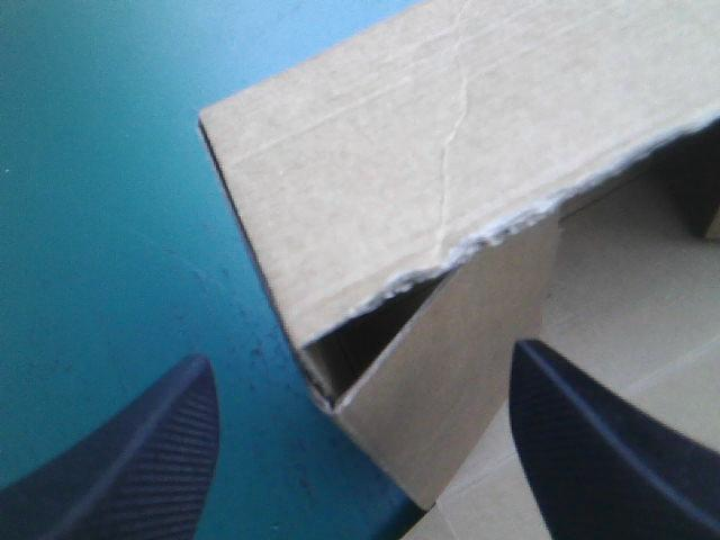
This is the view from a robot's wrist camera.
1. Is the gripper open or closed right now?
The gripper is open, with a wide gap between its two dark fingers.
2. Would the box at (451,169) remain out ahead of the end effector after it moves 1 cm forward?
yes
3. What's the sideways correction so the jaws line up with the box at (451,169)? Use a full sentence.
Compared with the fingertips, the box at (451,169) sits off to the side by 2.2 cm right.
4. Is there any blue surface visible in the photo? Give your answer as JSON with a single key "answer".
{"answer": "yes"}
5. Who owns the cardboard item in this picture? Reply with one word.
Unknown
